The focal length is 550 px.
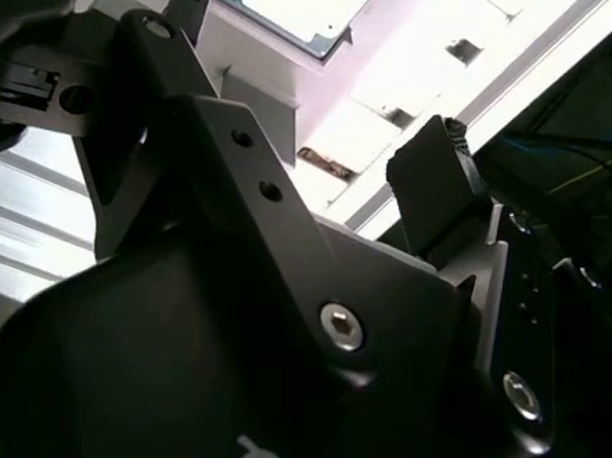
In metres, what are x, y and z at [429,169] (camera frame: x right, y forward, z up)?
(0.033, 0.146, 0.016)

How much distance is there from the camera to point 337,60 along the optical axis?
217 millimetres

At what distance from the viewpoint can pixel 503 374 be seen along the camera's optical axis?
0.082 meters

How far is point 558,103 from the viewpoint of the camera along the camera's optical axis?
1167 mm

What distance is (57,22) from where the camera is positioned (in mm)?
95

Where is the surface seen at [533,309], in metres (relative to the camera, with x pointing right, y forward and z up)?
(0.040, 0.099, -0.014)

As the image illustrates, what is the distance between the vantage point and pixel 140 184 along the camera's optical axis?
0.100 m

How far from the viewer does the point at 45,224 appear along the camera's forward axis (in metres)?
0.289

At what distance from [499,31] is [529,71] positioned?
0.023 metres

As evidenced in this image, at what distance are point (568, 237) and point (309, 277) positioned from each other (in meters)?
1.587

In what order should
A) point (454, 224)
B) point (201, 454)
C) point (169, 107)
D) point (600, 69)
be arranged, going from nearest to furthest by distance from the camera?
point (201, 454), point (169, 107), point (454, 224), point (600, 69)

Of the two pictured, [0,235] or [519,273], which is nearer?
[519,273]

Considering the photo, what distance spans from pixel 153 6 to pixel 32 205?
13.7 centimetres

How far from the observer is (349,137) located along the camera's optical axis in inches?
10.02

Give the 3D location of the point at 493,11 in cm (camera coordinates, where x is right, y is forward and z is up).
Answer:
(7.3, 21.1, 8.5)

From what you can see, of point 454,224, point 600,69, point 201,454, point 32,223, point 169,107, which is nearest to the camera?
point 201,454

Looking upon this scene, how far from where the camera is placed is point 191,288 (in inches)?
2.89

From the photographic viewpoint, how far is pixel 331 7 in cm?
18.7

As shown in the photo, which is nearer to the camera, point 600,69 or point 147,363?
point 147,363

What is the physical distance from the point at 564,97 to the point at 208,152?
1242mm

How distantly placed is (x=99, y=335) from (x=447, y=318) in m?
0.058

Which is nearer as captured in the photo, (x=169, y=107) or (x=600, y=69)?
(x=169, y=107)

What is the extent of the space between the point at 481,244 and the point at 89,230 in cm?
23.4
